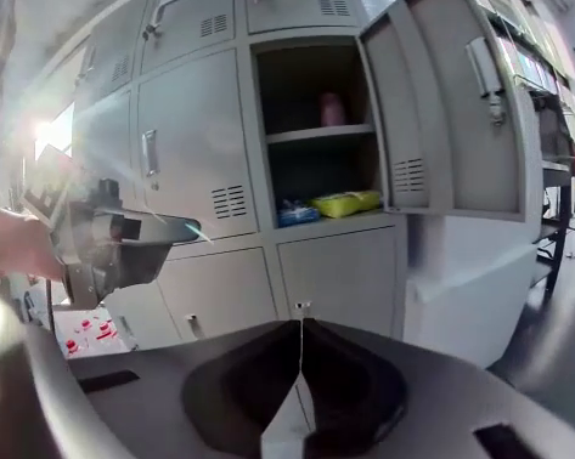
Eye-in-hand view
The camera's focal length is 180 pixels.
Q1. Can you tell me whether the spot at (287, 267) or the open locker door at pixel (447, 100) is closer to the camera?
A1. the open locker door at pixel (447, 100)

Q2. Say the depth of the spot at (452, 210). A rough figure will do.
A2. around 0.22 meters

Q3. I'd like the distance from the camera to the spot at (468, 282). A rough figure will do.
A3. around 0.30 meters

